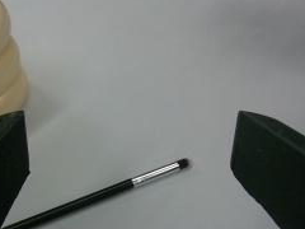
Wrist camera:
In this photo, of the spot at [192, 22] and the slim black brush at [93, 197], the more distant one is the spot at [192, 22].
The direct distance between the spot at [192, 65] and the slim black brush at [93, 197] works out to 187 millimeters.
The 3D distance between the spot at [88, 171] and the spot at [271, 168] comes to 156 millimeters.
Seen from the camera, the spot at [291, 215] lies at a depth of 81 millimeters.
